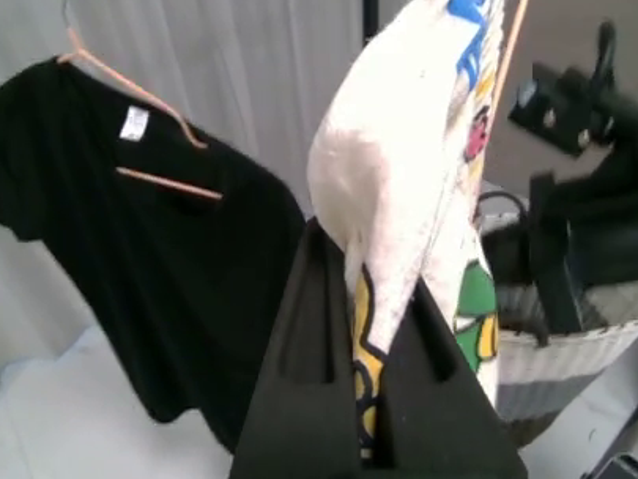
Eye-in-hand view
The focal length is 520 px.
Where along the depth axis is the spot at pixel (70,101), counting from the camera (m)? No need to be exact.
Approximately 0.49 m
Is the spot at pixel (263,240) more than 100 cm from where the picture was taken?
No
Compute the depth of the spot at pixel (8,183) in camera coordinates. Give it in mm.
Approximately 595 mm
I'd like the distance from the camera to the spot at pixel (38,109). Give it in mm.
Approximately 514 mm
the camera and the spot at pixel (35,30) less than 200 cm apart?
Yes
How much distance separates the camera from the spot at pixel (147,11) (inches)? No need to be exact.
Approximately 46 in
